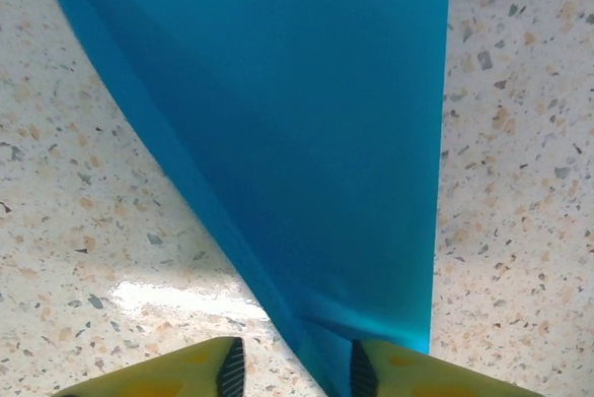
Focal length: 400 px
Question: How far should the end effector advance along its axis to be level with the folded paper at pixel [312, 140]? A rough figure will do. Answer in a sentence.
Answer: Along the gripper's pointing direction, the folded paper at pixel [312, 140] lies ahead of the fingertips by 3 centimetres.

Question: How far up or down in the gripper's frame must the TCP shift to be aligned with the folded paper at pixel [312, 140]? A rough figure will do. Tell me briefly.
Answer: Move the gripper 4 centimetres up.

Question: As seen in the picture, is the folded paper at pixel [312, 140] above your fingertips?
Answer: Yes.

